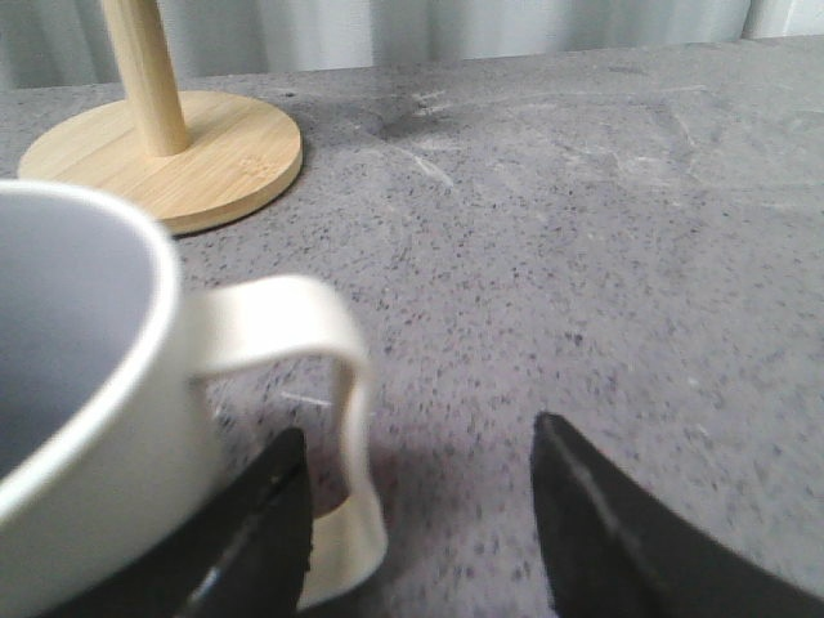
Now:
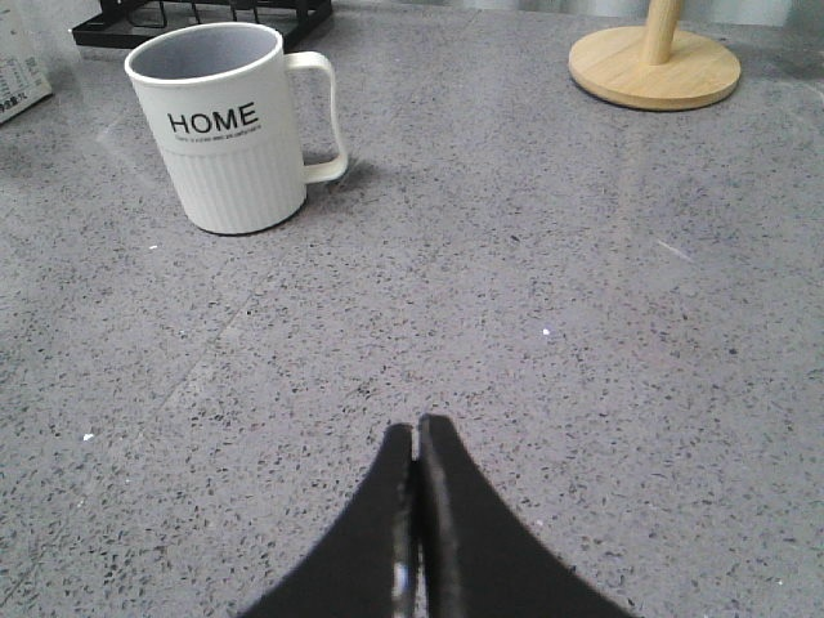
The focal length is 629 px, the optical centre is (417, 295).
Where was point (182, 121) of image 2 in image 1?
out of view
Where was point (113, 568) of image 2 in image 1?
out of view
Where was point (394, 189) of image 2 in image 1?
out of view
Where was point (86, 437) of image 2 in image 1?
out of view
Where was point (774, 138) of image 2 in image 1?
[355, 252]
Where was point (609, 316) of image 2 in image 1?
out of view
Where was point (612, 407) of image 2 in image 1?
out of view
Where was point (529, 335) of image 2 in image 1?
out of view
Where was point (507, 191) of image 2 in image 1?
out of view
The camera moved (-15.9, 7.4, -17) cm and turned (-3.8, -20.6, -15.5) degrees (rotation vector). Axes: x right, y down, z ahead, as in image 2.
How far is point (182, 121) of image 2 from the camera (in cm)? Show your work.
Same point in image 1: out of view, so can't triangulate
Estimated depth ≈ 31.4 cm
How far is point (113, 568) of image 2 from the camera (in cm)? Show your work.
Same point in image 1: out of view, so can't triangulate
Estimated depth ≈ 22.3 cm
